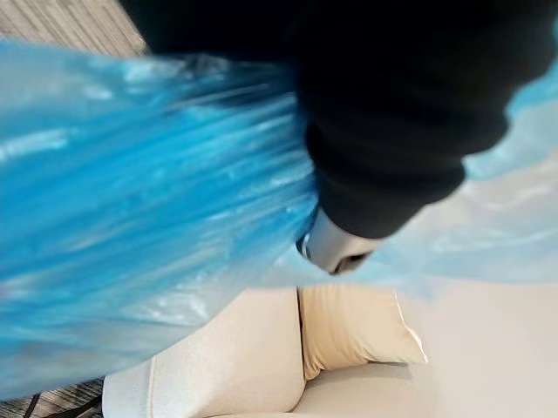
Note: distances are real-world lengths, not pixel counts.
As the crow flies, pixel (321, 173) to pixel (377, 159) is 2.1 cm.
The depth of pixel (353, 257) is 13.4 cm.
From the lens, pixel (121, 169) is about 11.1 cm away.
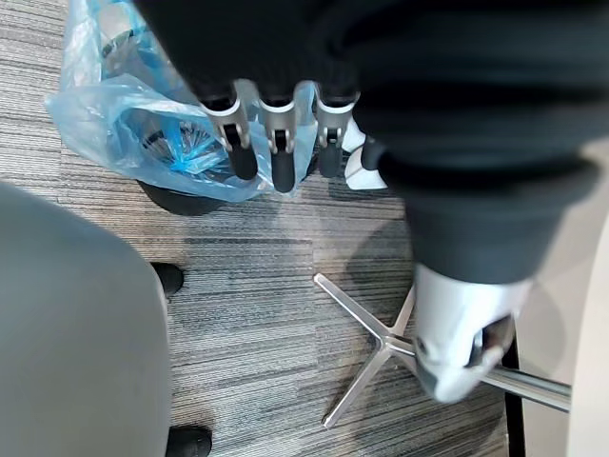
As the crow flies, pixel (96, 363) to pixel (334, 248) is 59.5 cm.
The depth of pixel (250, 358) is 58.0 cm.
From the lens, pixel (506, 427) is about 86.6 cm away.
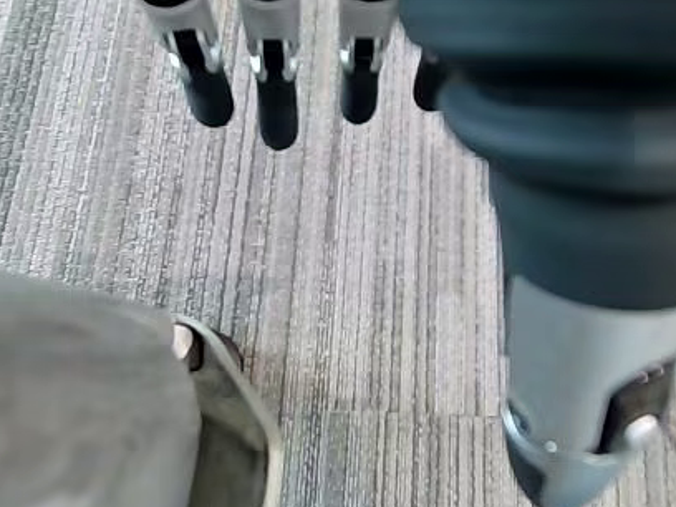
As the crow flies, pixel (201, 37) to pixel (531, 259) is 11.7 cm.
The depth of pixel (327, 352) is 42.5 cm.
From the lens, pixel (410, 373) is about 44.1 cm away.
